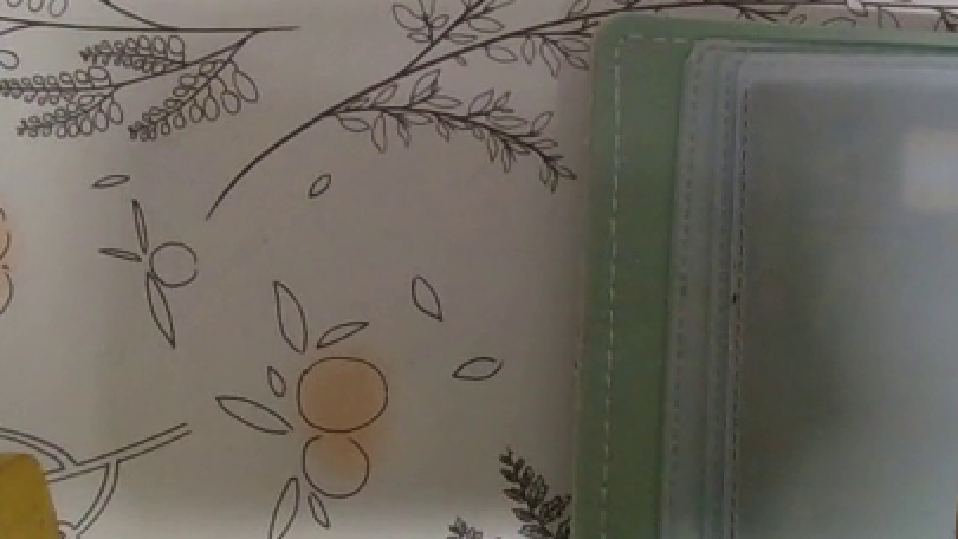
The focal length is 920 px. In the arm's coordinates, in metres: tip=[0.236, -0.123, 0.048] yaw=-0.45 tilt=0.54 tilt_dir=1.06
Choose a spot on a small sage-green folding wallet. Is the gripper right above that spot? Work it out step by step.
Small sage-green folding wallet: pixel (890, 251)
Spot straight below the gripper: (497, 416)
Gap right in the picture ≈ 0.055 m
Gap up in the picture ≈ 0.022 m
Picture right, in the arm's axes = (cos(yaw), sin(yaw)) = (cos(-0.45), sin(-0.45)) = (0.900, -0.435)
Picture up, in the arm's axes = (-sin(yaw), cos(yaw)) = (0.435, 0.900)
Move = gap right × picture right + gap up × picture up = 0.055 × (0.900, -0.435) + 0.022 × (0.435, 0.900) = (0.059, -0.004) m
New position = tip + move = (0.236, -0.123) + (0.059, -0.004) = (0.295, -0.127) m
Distance to move = √(0.059² + (-0.004)²) = 0.059 m
Lined up (within 0.02 m)? 0.059 ≥ 0.02, so no
